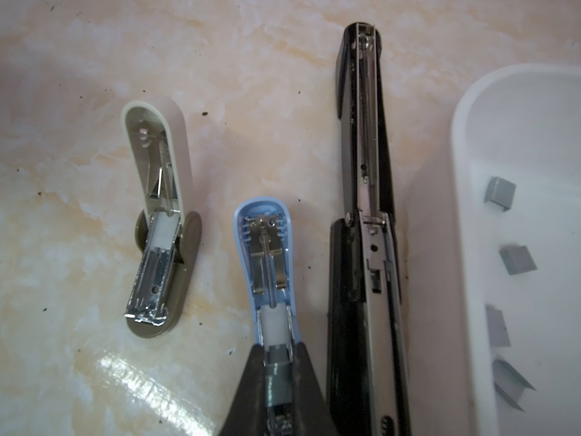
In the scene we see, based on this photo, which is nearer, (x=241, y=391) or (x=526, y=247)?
(x=241, y=391)

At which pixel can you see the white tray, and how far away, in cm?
[465,226], 9.1 cm

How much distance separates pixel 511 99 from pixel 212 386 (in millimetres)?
205

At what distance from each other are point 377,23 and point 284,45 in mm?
87

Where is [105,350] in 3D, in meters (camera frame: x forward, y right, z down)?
(0.126, -0.101, 0.068)

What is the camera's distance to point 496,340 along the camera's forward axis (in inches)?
5.42

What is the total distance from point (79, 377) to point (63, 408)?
14mm

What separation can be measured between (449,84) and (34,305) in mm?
318

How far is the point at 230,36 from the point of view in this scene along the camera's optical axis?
0.206 metres

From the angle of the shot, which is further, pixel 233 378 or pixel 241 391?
pixel 233 378

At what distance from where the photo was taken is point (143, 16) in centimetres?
20.7

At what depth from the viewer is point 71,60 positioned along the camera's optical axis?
0.614 ft

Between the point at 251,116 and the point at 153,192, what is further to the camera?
the point at 251,116

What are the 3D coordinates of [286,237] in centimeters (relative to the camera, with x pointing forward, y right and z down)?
(11.5, -0.2, 0.9)

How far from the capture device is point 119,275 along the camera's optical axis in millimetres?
139

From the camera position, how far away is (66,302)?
132mm

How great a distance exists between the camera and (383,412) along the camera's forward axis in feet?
0.336

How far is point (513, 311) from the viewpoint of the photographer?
147 mm
